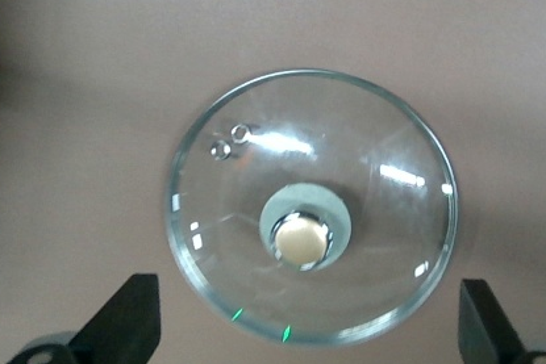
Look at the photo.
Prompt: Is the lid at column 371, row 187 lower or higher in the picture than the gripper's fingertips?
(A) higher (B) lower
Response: A

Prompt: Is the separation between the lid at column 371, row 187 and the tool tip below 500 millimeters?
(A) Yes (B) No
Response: A

